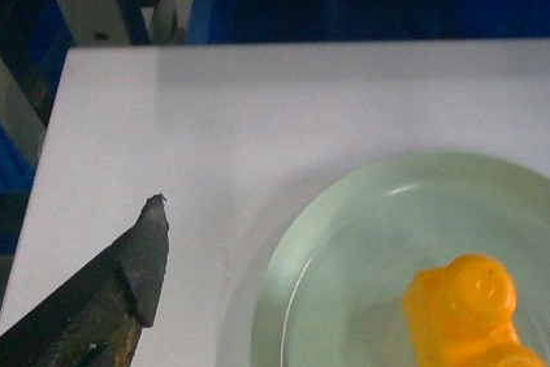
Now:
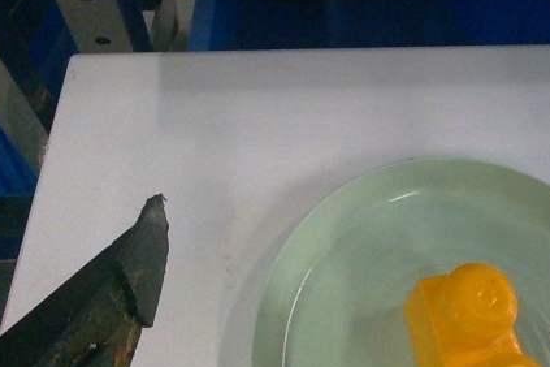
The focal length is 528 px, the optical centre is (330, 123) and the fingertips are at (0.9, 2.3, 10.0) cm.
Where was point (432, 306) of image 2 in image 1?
[430, 298]
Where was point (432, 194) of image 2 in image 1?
[431, 187]
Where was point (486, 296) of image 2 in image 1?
[484, 287]
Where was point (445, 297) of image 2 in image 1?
[443, 289]
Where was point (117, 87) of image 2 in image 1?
[115, 83]
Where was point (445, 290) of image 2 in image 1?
[443, 282]
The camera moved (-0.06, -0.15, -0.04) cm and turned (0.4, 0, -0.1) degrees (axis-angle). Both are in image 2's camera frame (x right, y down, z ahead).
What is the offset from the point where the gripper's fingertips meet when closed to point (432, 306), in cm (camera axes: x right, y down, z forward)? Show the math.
Match in image 1: (430, 298)
Lens distortion: small
With the camera's turn undone = (430, 298) rotated by (-0.4, 0, 0.1) degrees = (430, 302)
Disparity in y = 302 - 306 = -4 px, too small to triangulate
Depth by eye: about 18.8 cm
Right of the camera = (x - centre x) * depth / focal length = (432 - 330) * 18.8 / 528 = 3.6 cm
Down from the camera = (y - centre y) * depth / focal length = (306 - 123) * 18.8 / 528 = 6.5 cm
From the fingertips = (right, down, depth) - fingertips = (3.6, 6.5, 18.8) - (0.9, 2.3, 10.0) = (2.7, 4.2, 8.8) cm
Is that point where the fingertips would close? no
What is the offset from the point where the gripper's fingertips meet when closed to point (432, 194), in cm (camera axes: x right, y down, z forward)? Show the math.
Match in image 1: (431, 187)
Lens distortion: small
With the camera's turn undone = (431, 187) rotated by (-0.4, 0, 0.1) degrees = (431, 191)
Disparity in y = 191 - 194 = -3 px, too small to triangulate
Depth by eye: about 26.3 cm
Right of the camera = (x - centre x) * depth / focal length = (432 - 330) * 26.3 / 528 = 5.1 cm
Down from the camera = (y - centre y) * depth / focal length = (194 - 123) * 26.3 / 528 = 3.5 cm
From the fingertips = (right, down, depth) - fingertips = (5.1, 3.5, 26.3) - (0.9, 2.3, 10.0) = (4.2, 1.2, 16.3) cm
Is that point where the fingertips would close? no
